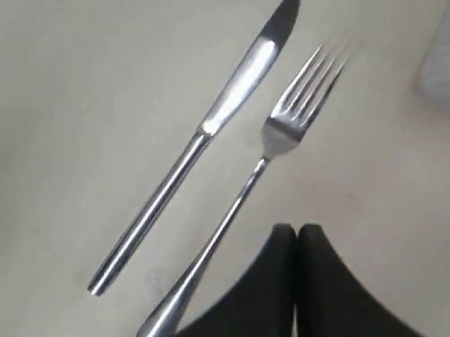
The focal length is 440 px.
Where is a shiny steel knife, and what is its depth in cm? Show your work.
Position in the image: (263, 52)
Opposite edges: (97, 295), (299, 0)
Apparent span = √((299 − 97)² + (295 − 0)²) = 358 px
Real span ≈ 21.6 cm
Depth = focal length × real span ÷ apparent span = 440 × 21.6 ÷ 358 = 26.5 cm
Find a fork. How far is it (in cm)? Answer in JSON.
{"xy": [297, 109], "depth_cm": 27.3}
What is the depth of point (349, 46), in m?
0.274
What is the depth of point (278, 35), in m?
0.272
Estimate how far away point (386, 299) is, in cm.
27.6
